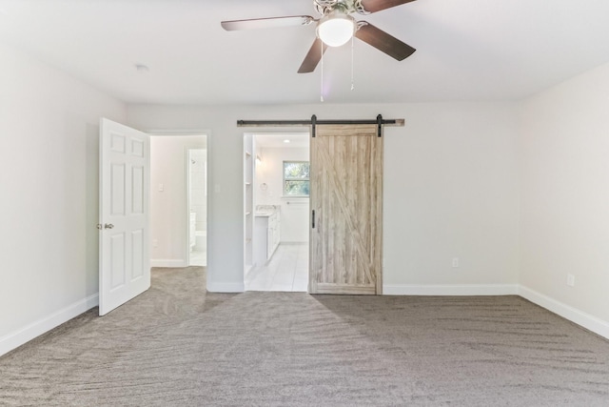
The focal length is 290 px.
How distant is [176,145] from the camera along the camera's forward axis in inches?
197

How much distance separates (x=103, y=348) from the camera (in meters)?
2.37

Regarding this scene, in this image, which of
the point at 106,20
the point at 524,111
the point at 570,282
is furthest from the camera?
the point at 524,111

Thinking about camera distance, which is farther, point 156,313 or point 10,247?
point 156,313

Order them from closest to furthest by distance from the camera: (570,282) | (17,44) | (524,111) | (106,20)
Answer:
(106,20)
(17,44)
(570,282)
(524,111)

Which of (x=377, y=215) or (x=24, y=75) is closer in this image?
(x=24, y=75)

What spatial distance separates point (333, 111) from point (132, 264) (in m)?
3.18

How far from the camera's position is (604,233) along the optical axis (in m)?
2.63

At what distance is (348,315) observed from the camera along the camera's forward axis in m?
3.04

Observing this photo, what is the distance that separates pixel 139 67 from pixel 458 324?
3929 mm

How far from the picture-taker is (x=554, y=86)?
10.2 ft

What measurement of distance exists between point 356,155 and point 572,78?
2294 millimetres

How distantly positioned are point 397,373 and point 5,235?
10.7ft

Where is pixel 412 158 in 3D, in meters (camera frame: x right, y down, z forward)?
(1.40, -0.58, 3.69)

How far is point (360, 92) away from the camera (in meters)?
3.32

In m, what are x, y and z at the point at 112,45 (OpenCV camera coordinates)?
(-1.52, -1.25, 2.27)

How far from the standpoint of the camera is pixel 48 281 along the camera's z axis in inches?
106

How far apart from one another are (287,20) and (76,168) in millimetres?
2805

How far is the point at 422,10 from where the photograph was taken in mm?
1793

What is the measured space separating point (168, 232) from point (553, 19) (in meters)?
5.41

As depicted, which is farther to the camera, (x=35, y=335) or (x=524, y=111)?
(x=524, y=111)

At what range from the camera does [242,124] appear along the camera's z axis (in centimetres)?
374

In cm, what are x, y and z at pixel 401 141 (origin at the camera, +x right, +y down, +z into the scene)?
(125, -80, 369)
